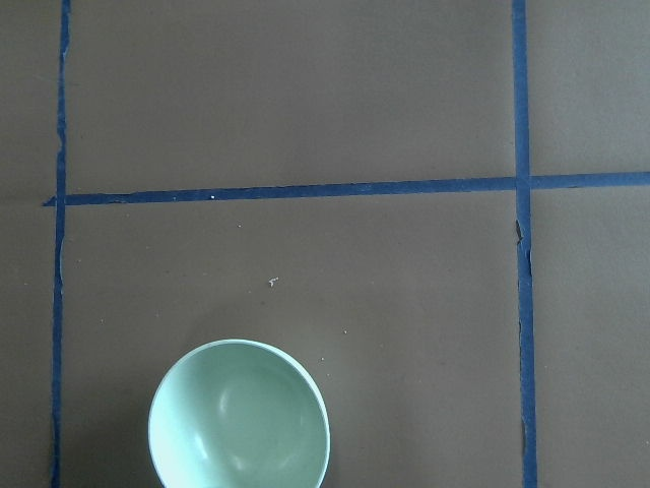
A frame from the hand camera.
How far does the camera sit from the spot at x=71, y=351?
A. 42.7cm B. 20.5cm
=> A
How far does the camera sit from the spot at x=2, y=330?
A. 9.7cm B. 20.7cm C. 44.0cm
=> C
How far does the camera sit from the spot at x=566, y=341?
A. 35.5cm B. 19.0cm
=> A
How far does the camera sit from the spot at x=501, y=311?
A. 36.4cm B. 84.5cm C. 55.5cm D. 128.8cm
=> A
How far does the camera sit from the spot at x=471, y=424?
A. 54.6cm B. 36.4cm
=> B
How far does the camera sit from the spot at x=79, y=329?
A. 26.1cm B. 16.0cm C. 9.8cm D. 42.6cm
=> D
